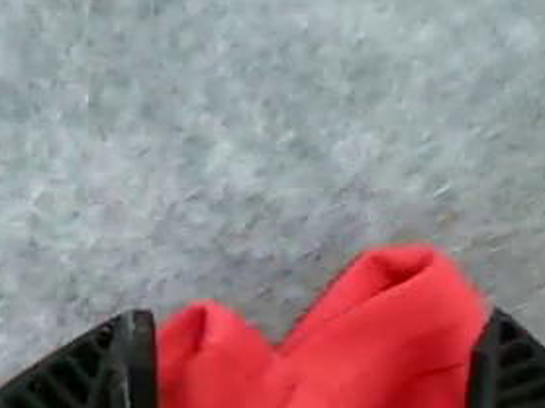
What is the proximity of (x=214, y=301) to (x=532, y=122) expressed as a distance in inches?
2.55

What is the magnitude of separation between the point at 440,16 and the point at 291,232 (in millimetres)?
45

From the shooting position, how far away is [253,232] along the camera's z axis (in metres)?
0.16

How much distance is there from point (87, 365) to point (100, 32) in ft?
0.18

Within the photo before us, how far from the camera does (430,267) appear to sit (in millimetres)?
147

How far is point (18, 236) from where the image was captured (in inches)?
5.91

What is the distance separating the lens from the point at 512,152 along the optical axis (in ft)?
0.54

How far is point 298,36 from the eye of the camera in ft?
0.49

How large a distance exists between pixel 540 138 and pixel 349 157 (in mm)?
35

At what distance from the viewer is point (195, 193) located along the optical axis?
0.507 ft

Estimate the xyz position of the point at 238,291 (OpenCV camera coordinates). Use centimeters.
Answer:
(-0.6, 1.6, 16.1)

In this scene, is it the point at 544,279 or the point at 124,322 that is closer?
the point at 124,322

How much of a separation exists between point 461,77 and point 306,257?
0.04 m

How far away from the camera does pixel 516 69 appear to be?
0.16 m

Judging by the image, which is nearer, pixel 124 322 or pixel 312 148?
pixel 124 322

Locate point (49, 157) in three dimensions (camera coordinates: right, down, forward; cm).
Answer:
(-3.7, -0.8, 14.7)

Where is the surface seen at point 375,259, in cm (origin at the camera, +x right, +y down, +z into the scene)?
(1.8, 1.0, 15.8)

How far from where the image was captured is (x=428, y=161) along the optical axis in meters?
0.16

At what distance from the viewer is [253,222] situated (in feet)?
0.52

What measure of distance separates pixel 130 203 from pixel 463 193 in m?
0.06
